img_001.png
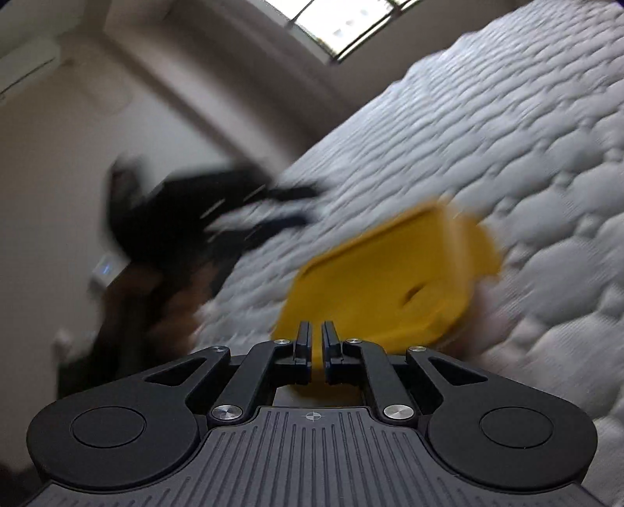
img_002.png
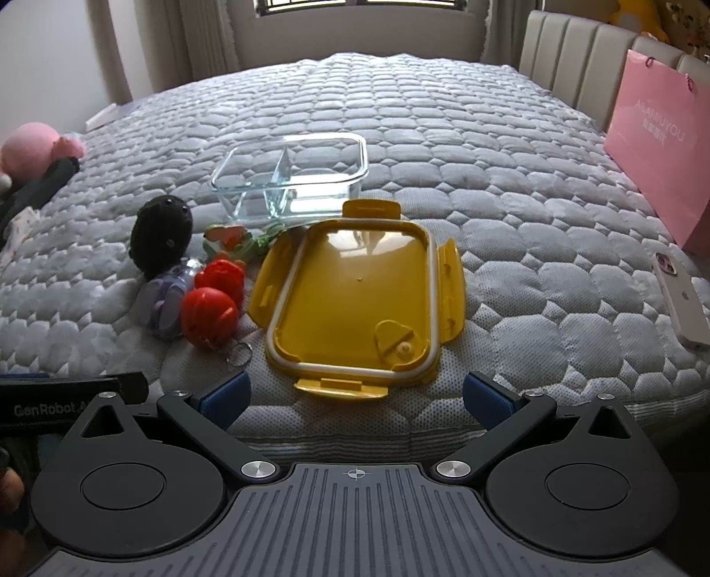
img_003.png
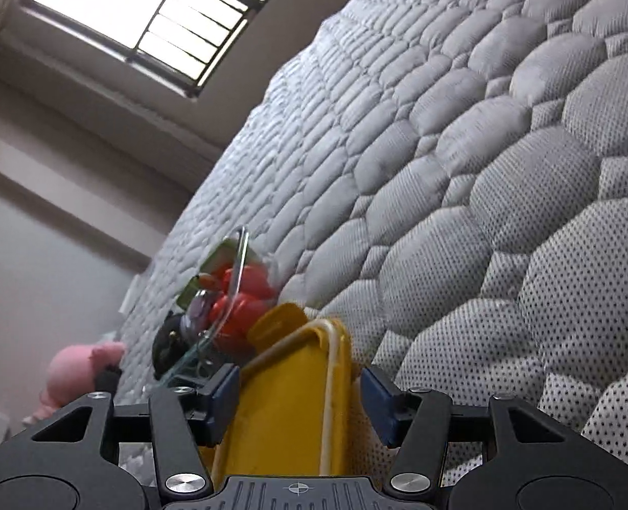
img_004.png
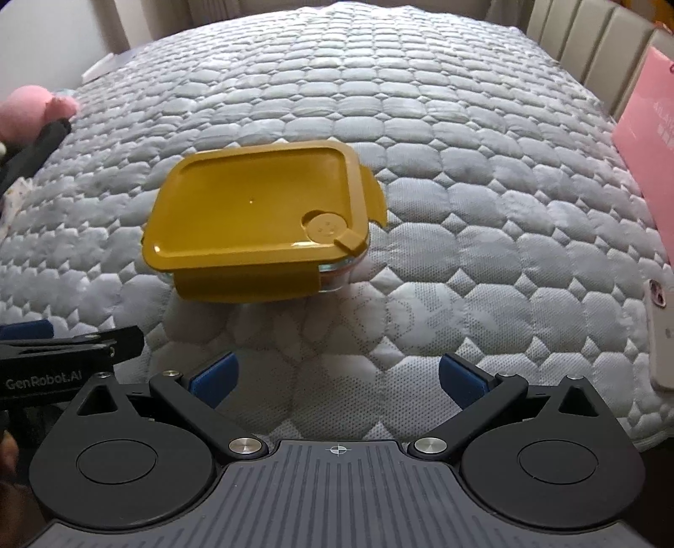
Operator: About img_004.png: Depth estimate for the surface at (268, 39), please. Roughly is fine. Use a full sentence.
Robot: In camera coordinates, the surface at (268, 39) has a depth of 0.70 meters.
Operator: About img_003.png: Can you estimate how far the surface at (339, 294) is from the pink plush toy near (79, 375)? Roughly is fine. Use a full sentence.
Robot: The real-world distance between the pink plush toy near (79, 375) and the surface at (339, 294) is approximately 1.13 meters.
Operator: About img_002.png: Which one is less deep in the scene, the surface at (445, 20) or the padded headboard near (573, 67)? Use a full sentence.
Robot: Looking at the surface at (445, 20) and the padded headboard near (573, 67), the camera sits closer to the padded headboard near (573, 67).
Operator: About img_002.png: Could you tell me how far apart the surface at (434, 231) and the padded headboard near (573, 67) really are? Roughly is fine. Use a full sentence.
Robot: The actual distance between the surface at (434, 231) and the padded headboard near (573, 67) is close to 1.01 meters.
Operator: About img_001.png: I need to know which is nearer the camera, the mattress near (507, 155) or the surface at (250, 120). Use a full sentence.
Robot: Of the two, the mattress near (507, 155) and the surface at (250, 120), the one nearest the camera is the mattress near (507, 155).
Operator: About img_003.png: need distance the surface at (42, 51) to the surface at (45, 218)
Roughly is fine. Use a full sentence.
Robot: The real-world distance between the surface at (42, 51) and the surface at (45, 218) is approximately 1.13 meters.
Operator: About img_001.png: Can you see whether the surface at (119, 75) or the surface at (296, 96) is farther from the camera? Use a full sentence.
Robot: Of the surface at (119, 75) and the surface at (296, 96), the more remote from the camera is the surface at (296, 96).
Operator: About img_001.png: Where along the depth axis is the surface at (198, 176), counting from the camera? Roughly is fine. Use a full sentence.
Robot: The depth of the surface at (198, 176) is 0.19 meters.
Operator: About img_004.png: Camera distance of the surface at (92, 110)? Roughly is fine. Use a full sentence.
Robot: The surface at (92, 110) lies at roughly 0.62 meters from the camera.
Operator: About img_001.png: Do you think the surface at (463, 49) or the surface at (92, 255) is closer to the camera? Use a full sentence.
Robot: Out of the surface at (463, 49) and the surface at (92, 255), closest to the camera is the surface at (463, 49).
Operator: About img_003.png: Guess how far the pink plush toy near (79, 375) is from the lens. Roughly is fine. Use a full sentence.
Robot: In camera coordinates, the pink plush toy near (79, 375) has a depth of 1.01 meters.
